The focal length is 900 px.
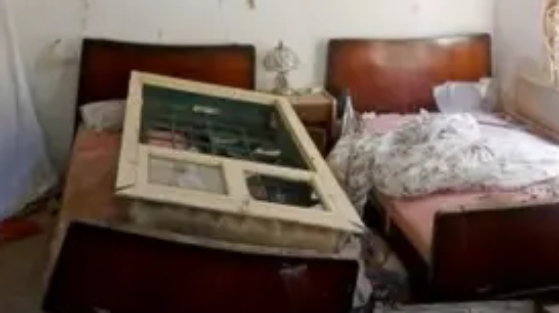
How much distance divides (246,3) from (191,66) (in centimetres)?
46

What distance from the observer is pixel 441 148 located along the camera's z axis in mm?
3547

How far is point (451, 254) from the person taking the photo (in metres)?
2.68

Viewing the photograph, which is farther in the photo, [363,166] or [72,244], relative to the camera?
[363,166]

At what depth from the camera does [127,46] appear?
4435mm

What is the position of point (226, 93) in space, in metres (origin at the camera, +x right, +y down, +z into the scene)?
(-0.23, -0.27, 3.86)

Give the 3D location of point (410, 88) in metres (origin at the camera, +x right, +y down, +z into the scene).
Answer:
(0.65, -0.34, 4.63)

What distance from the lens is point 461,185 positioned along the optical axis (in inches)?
133

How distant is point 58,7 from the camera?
4.42m

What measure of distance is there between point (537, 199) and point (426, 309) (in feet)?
1.88

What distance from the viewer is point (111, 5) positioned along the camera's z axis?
4.48m

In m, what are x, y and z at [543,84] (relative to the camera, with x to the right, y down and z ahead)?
(1.15, -0.32, 4.15)

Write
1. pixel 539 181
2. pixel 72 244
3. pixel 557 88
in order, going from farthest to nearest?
pixel 557 88 → pixel 539 181 → pixel 72 244

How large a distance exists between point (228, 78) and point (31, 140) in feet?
3.35

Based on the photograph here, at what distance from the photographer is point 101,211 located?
8.48 ft

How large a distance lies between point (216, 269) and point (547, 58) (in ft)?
7.64

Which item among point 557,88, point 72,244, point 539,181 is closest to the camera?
point 72,244

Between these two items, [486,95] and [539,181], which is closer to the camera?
[539,181]

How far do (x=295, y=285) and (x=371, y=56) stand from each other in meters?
2.31

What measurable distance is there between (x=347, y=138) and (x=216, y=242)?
163 cm

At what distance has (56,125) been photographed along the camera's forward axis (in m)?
4.55

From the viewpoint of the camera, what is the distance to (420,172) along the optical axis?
3399mm

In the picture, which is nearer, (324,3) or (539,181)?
(539,181)
